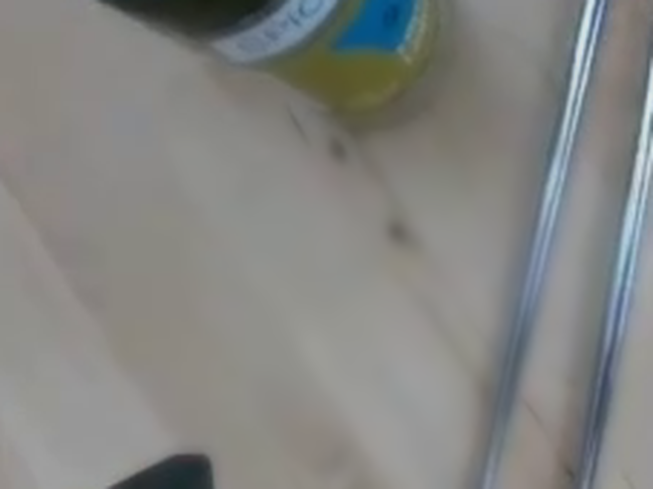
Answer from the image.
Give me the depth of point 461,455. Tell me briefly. Point 461,455 sits 9.0 inches from the camera.
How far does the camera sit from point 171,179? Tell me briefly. The distance from the camera to point 171,179 is 10.5 inches.
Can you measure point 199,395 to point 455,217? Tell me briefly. The distance of point 199,395 from point 455,217 is about 3.4 inches.
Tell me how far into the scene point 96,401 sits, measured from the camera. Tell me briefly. The distance from the camera to point 96,401 is 10.7 inches.
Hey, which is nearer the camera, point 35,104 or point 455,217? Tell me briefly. Between point 455,217 and point 35,104, the nearer to the camera turns out to be point 455,217.
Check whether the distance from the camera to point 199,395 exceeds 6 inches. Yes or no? Yes.
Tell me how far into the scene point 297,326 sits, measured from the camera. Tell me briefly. The estimated depth of point 297,326 from the camera is 9.8 inches.
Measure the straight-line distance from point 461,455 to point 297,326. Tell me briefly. Going straight from point 461,455 to point 297,326 covers 2.2 inches.
